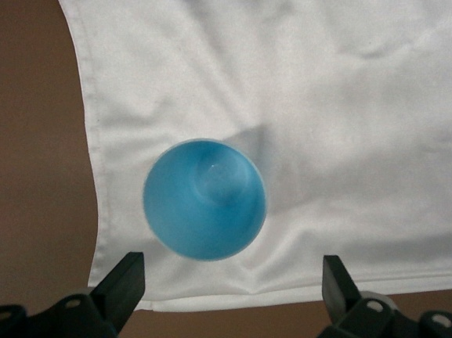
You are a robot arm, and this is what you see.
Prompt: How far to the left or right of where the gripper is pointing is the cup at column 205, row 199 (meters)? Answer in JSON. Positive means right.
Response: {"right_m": -0.031}

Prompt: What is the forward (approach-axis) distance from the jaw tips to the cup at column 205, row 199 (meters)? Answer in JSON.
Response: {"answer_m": 0.100}

